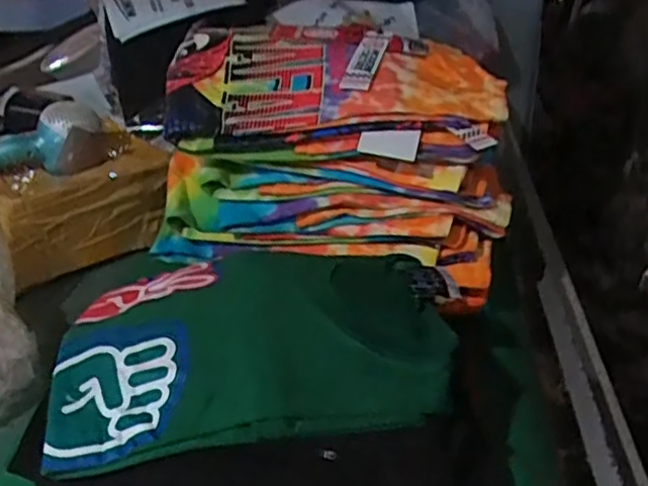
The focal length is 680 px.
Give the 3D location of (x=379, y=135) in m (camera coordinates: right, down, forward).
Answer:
(0.048, -0.092, 0.581)

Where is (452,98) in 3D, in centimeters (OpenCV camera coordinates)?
(10.9, -12.3, 57.7)

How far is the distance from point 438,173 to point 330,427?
0.253 metres

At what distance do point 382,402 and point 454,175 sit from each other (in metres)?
0.231

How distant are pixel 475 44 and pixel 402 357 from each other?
105.6 centimetres

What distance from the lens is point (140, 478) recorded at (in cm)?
43.1

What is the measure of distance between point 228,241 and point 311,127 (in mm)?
142

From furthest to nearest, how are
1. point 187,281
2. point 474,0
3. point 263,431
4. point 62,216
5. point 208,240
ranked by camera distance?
point 474,0 > point 62,216 > point 208,240 > point 187,281 > point 263,431

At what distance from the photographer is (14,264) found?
721 mm

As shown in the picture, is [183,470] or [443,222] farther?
[443,222]

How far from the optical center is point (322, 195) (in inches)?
23.77

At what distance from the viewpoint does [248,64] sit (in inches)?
24.30

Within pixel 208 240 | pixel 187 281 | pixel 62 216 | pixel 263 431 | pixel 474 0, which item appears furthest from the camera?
pixel 474 0

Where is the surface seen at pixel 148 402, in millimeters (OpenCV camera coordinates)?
(-119, 108, 452)

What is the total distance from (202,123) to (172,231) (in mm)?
123

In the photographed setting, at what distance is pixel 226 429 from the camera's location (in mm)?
428

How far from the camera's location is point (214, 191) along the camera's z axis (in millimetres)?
614

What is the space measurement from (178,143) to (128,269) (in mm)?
284

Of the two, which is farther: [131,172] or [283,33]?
[131,172]

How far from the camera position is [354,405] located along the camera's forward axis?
1.412 ft

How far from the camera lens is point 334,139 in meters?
0.574

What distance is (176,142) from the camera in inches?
22.86
